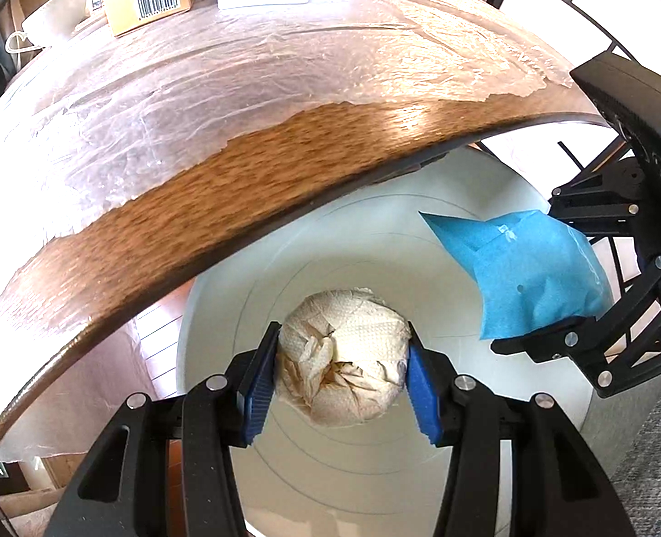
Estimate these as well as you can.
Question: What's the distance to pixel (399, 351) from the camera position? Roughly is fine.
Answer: roughly 9 centimeters

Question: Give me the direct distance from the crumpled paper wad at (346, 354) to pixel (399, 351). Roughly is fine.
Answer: roughly 2 centimeters

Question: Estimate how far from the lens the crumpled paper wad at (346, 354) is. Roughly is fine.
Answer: roughly 9 centimeters

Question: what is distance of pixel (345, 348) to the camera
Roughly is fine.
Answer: roughly 9 centimeters

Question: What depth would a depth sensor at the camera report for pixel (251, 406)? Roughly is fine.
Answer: roughly 7 centimeters

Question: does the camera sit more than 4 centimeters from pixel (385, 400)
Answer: yep

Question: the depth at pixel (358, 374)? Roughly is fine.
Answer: roughly 9 centimeters

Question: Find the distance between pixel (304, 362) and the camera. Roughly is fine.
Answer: roughly 9 centimeters

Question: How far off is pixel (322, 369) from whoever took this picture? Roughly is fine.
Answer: roughly 8 centimeters

